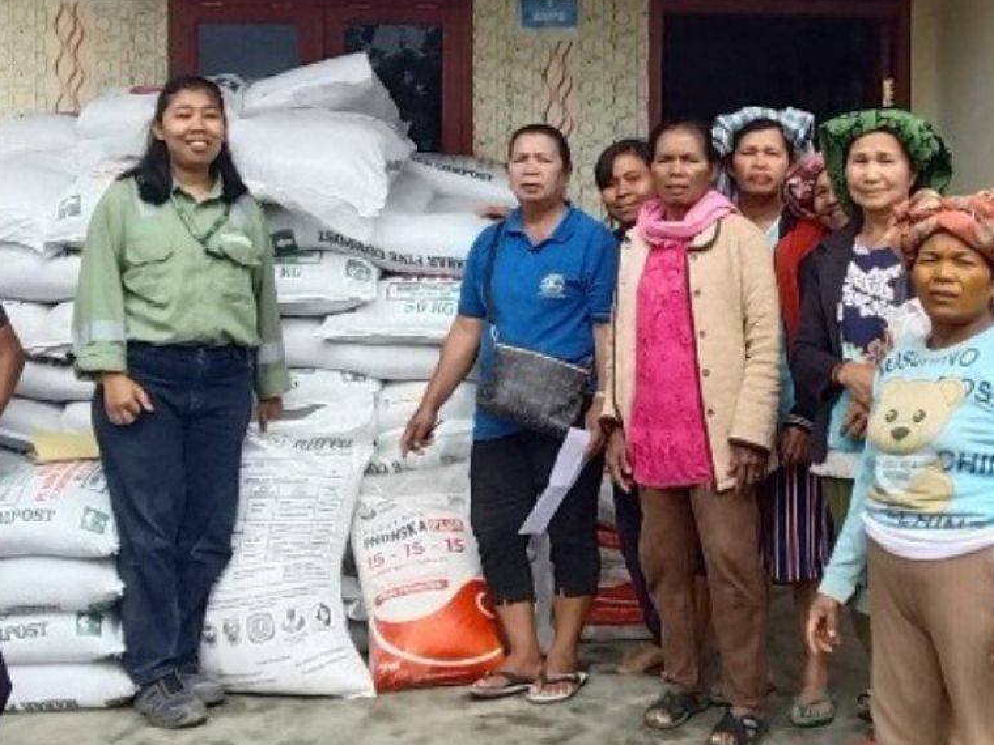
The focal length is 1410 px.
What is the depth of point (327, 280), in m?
4.641
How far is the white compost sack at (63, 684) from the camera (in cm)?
406.2
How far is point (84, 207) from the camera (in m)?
4.586
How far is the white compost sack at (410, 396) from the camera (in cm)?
464.1
